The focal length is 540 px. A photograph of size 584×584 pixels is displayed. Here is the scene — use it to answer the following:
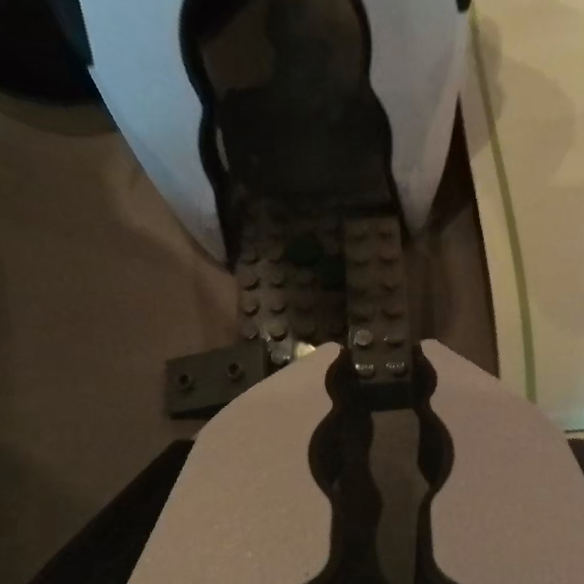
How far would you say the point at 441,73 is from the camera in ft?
0.454

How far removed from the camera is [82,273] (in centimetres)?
18.4

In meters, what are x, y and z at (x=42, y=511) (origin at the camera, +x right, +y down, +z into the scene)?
(-0.066, 0.062, 0.153)

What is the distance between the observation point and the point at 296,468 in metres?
0.086

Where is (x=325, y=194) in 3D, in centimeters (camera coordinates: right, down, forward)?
(1.3, -2.8, 17.7)

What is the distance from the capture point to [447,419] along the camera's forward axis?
0.306ft

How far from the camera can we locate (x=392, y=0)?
0.134 metres

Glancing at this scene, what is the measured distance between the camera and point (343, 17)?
20.9cm

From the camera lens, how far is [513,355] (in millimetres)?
126

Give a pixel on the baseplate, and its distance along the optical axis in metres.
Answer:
(287, 291), 0.163 metres

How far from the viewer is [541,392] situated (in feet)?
0.407

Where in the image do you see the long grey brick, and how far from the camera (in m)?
(377, 298), 0.148 m
